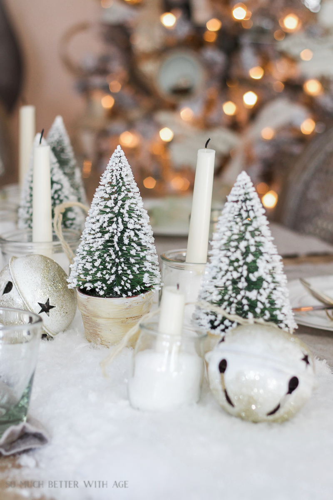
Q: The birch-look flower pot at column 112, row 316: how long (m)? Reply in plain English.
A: In real life, the birch-look flower pot at column 112, row 316 is about 0.072 m long.
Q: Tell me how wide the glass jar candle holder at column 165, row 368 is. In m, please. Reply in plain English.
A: The glass jar candle holder at column 165, row 368 is roughly 0.080 m across.
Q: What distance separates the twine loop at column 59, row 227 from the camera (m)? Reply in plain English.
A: The range from the camera to the twine loop at column 59, row 227 is 0.840 m.
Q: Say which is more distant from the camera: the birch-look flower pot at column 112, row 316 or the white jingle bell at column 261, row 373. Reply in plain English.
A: Comparing how far the birch-look flower pot at column 112, row 316 and the white jingle bell at column 261, row 373 are from the camera, the farther is the birch-look flower pot.
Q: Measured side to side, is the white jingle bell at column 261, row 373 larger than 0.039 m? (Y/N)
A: Y
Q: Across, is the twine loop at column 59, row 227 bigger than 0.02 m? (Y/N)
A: Y
